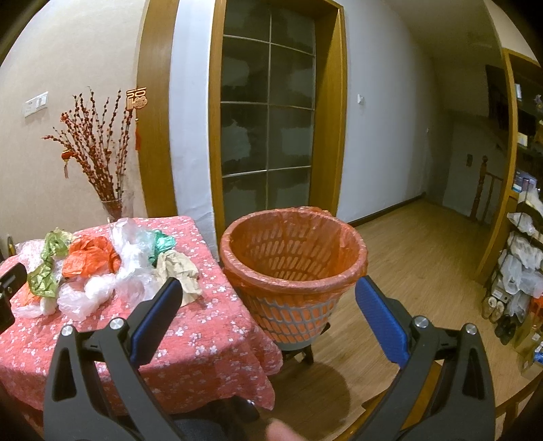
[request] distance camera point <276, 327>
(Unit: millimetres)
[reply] 379 mm.
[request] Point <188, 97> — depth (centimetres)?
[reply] 82.6 cm.
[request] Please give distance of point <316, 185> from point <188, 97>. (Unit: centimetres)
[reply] 128.1 cm.
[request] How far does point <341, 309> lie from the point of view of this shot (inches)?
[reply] 42.3 in.
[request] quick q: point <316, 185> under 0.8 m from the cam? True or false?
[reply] False.
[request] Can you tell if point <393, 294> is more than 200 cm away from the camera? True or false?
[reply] False.
